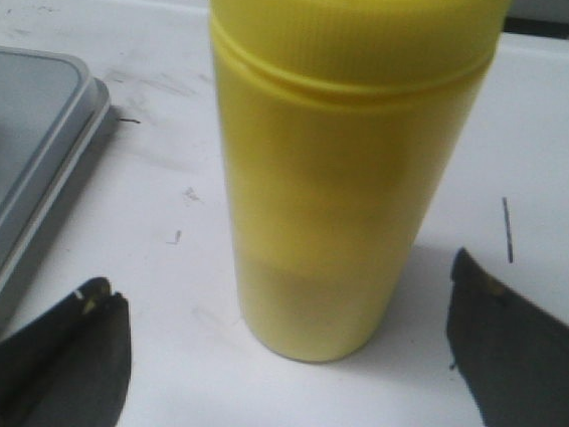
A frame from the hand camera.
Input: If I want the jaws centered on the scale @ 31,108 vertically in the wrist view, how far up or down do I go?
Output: Up: 0.017 metres.
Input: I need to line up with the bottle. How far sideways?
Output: Right: 0.011 metres.
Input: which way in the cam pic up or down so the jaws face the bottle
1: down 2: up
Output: 2
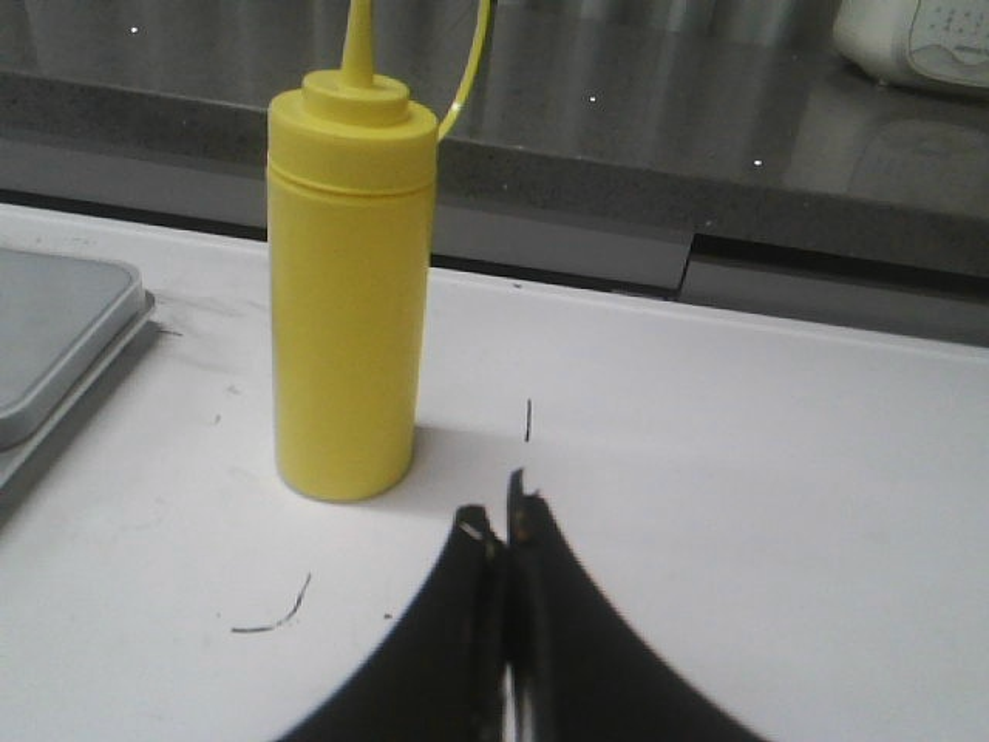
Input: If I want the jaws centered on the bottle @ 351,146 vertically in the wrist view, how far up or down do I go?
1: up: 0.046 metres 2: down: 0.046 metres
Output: 1
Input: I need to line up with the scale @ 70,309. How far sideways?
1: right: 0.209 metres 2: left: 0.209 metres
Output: 2
